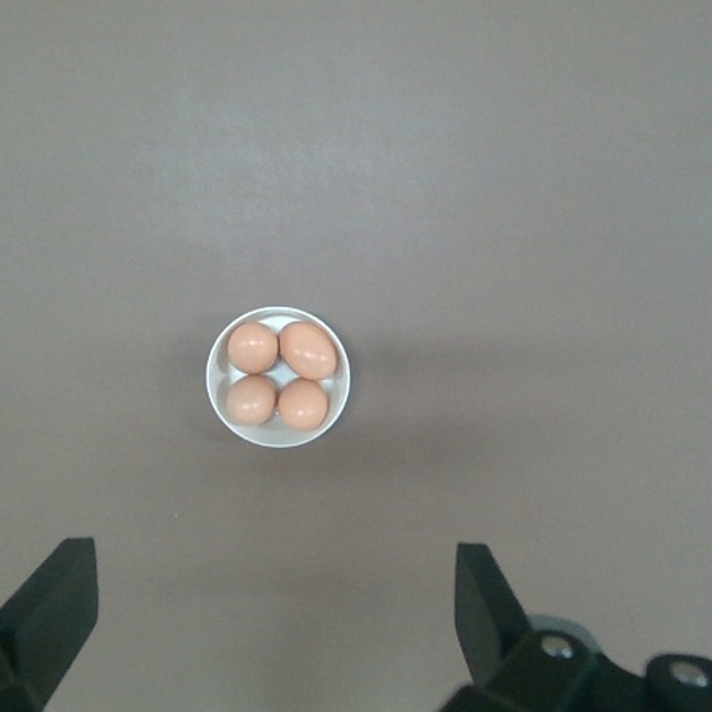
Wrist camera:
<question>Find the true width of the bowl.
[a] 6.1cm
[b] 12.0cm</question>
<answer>[b]</answer>
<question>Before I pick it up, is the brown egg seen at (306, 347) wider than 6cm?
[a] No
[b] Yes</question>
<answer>[a]</answer>
